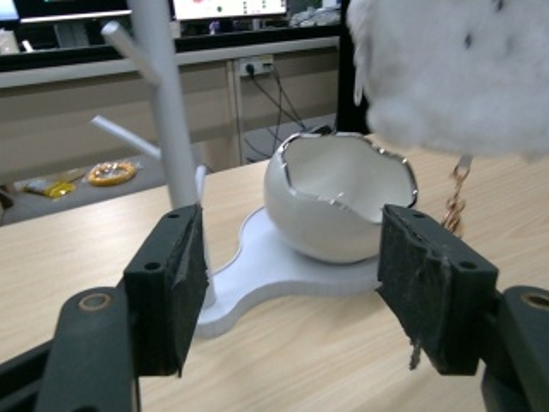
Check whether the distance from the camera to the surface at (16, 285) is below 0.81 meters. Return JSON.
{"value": true}
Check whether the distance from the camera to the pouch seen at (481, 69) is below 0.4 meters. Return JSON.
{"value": true}
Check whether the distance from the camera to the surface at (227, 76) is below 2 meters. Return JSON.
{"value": true}
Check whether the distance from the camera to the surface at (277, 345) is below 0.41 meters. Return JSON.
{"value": true}
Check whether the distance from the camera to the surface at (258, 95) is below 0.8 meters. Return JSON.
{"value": false}
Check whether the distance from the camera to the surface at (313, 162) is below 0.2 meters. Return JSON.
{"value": false}
